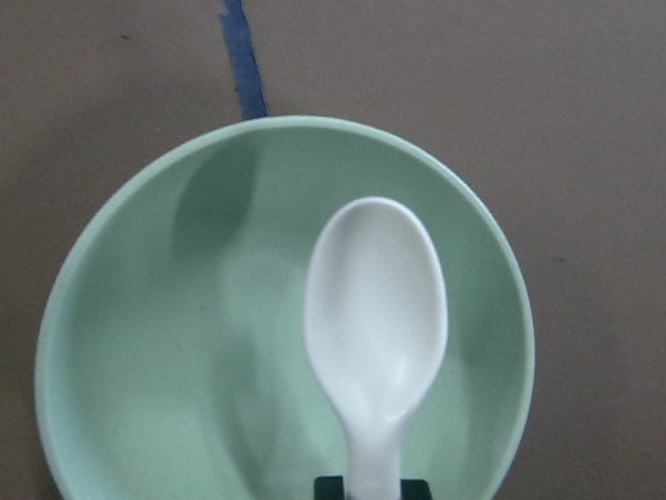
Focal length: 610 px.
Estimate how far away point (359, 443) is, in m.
0.138
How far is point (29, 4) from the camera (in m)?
0.200
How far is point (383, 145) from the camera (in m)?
0.179
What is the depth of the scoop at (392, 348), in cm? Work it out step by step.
Actual size ≈ 3.3 cm
Opposite edges: (307, 348), (444, 348)
Size in the image = 444 - 307 = 137 px
Depth = focal length * actual size / size in the image = 610 * 3.3 / 137 = 14.7 cm
